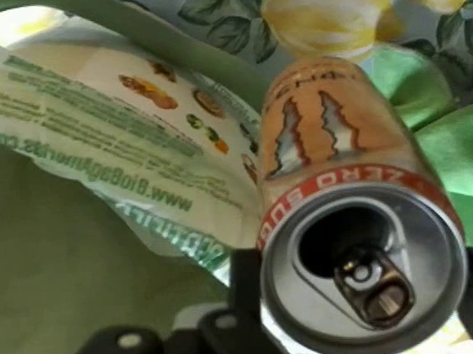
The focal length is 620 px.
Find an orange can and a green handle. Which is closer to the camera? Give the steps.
Orange can: pixel (353, 196), depth ≈ 15.6 cm
Green handle: pixel (151, 28), depth ≈ 32.6 cm
Depths: 15.6 < 32.6
Closer: orange can
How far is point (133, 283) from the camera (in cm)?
40.5
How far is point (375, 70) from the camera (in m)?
0.401
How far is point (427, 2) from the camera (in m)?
0.381
